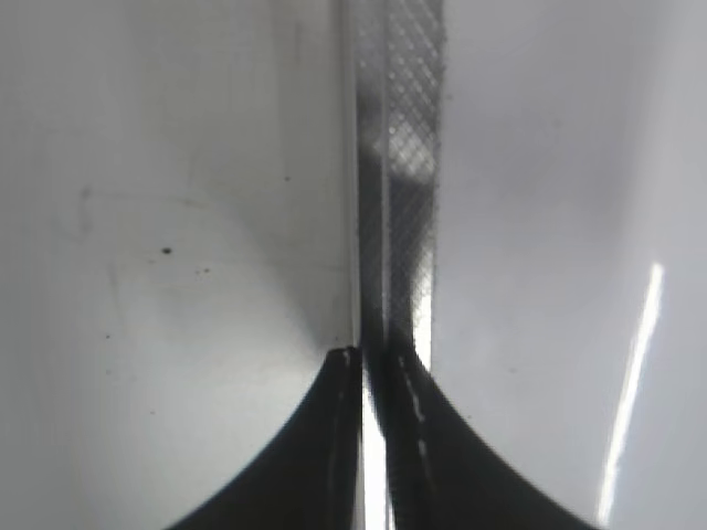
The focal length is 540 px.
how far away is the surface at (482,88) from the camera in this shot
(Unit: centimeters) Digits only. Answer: 10.7
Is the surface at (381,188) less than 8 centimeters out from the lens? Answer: No
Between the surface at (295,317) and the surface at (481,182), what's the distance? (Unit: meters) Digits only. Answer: 0.051
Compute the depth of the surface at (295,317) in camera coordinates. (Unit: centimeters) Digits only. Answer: 12.3
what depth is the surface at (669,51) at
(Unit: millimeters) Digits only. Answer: 109
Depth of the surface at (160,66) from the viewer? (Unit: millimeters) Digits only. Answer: 101
